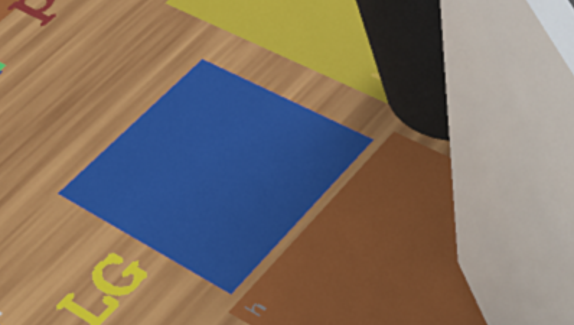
the spot at x=55, y=94 or the spot at x=508, y=18 in front:
the spot at x=508, y=18
the spot at x=480, y=241 or the spot at x=173, y=97 in front:
the spot at x=480, y=241
distance from camera to the spot at x=172, y=91:
52.8 cm
the spot at x=15, y=266 camera range:
47.7 cm
distance from the spot at x=173, y=97 to the spot at x=508, y=18:
24.7 cm
the spot at x=440, y=165 depth value:
48.1 cm
